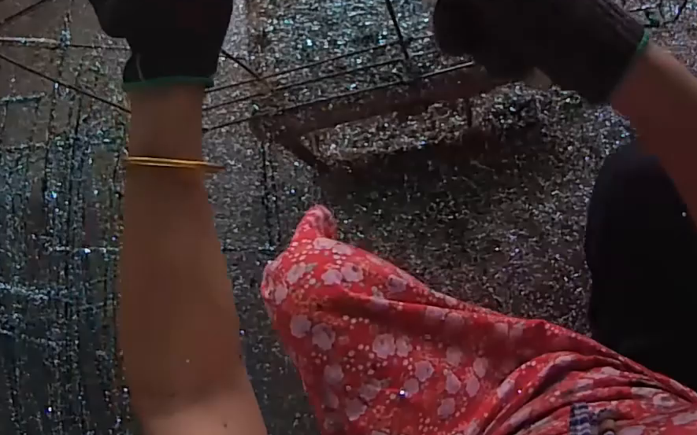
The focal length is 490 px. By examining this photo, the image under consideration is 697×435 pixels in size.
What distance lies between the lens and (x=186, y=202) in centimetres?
27.3

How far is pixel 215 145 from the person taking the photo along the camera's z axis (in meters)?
0.982

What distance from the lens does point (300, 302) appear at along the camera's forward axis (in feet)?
1.414

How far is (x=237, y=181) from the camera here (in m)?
0.955

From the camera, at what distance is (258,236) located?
91.4 centimetres

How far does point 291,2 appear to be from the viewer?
0.682 m

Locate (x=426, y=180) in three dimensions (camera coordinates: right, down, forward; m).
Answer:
(0.138, -0.065, 0.843)

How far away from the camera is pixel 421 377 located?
0.426 m

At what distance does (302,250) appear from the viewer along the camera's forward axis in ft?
1.511

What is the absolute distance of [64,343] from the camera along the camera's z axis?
0.727m
